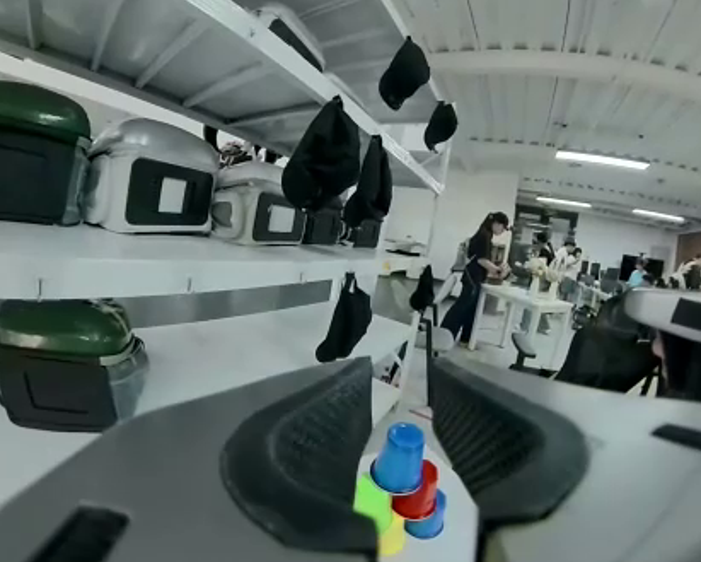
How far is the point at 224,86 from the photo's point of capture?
0.553 metres

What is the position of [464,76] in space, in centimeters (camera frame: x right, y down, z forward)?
(110.9, -207.9, 192.3)

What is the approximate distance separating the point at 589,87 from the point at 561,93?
0.295 meters

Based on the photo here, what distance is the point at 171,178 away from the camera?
0.543 meters

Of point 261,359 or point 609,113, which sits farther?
point 609,113

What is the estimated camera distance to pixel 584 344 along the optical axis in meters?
0.711

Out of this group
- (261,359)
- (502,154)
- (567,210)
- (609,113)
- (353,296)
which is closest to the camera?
(353,296)

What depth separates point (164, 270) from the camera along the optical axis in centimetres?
36.1

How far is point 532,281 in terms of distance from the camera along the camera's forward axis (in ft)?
6.519

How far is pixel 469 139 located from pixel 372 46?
3.477 metres

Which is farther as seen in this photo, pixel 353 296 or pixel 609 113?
pixel 609 113

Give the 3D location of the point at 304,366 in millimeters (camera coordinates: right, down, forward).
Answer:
(-163, 298, 911)

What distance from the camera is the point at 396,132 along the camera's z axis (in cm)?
409.7

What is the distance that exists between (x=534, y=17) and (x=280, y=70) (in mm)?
2127

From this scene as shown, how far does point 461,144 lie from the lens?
3563 millimetres

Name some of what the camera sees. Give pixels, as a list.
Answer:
- cups (403,485)

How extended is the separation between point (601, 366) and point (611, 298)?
276mm

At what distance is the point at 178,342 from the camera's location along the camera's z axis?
85.5 cm
